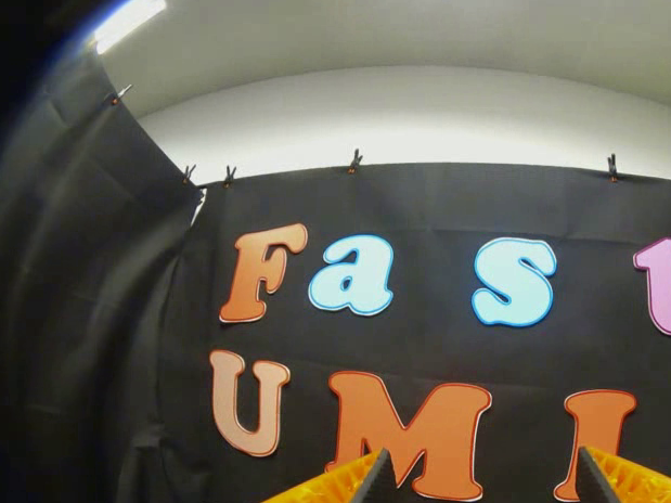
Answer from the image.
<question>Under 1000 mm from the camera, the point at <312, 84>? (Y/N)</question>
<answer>N.</answer>
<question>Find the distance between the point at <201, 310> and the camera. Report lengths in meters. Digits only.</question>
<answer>1.045</answer>
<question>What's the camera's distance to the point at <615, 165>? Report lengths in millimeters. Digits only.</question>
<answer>690</answer>
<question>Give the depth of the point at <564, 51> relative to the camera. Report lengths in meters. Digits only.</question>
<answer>1.123</answer>
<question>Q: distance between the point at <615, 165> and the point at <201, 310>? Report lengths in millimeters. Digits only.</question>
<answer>1261</answer>
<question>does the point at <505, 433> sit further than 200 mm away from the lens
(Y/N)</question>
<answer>Y.</answer>
